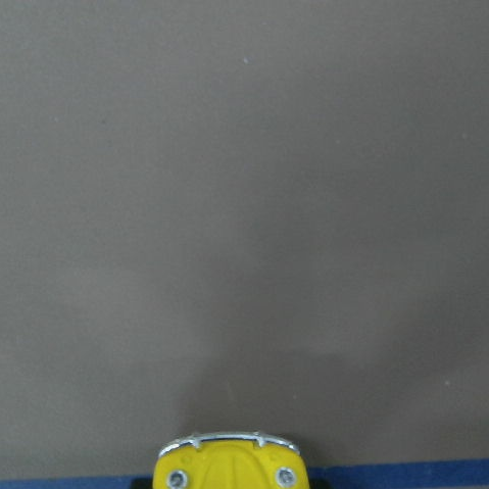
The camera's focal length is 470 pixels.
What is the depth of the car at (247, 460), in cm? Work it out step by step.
True size ≈ 4.3 cm
Edges: (157, 460), (302, 460)
Size in pixels = 302 − 157 = 145 px
Depth = focal length × true size / size in pixels = 470 × 4.3 / 145 = 13.9 cm
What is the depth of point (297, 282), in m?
0.16
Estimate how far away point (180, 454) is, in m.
0.14
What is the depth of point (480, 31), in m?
0.16
